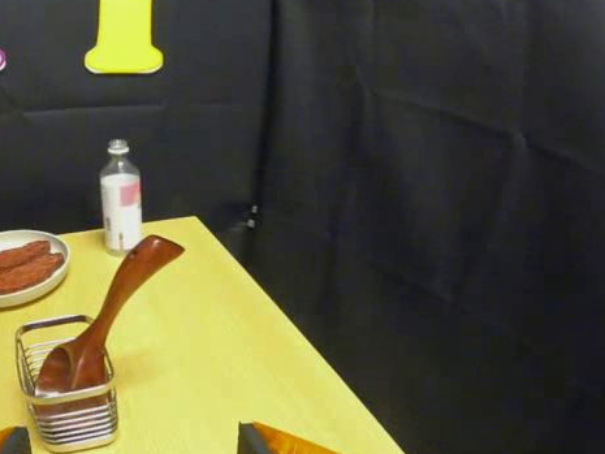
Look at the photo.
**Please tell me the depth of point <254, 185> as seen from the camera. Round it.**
109 centimeters

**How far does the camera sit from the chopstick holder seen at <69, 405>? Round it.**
25 centimeters

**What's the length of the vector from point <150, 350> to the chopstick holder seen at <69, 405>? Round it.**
17 centimeters

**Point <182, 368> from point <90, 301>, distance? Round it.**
18 centimeters

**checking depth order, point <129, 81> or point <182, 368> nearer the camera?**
point <182, 368>

